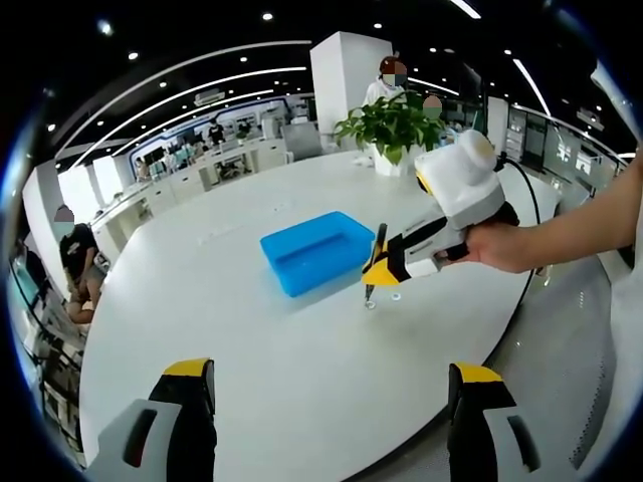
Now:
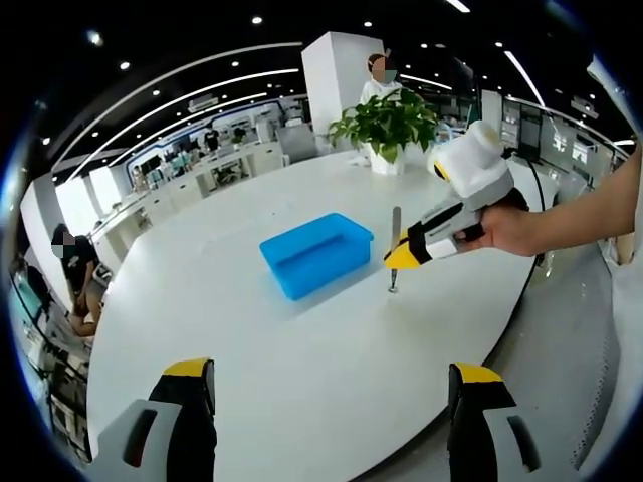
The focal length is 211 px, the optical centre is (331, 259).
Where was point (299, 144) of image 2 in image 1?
[304, 142]
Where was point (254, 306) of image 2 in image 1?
[252, 302]
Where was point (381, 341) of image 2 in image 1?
[378, 342]
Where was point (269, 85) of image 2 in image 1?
[276, 82]
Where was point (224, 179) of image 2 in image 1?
[227, 174]
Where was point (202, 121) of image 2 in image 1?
[207, 114]
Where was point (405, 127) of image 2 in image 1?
[411, 129]
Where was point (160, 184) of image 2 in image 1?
[162, 176]
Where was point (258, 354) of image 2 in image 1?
[254, 350]
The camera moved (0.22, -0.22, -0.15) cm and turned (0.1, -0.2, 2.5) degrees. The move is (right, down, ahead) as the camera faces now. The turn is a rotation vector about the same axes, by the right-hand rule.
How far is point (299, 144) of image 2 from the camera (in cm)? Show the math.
In image 1: (304, 142)
Lens distortion: too large to triangulate
Estimated depth ≈ 227.1 cm
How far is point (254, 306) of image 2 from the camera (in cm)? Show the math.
In image 1: (252, 302)
Lens distortion: small
With the camera's turn undone = (252, 302) rotated by (-0.1, 0.2, -2.5) degrees = (255, 306)
Shift in x = 255 - 254 = 1 px, too small to triangulate
Estimated depth ≈ 32.3 cm
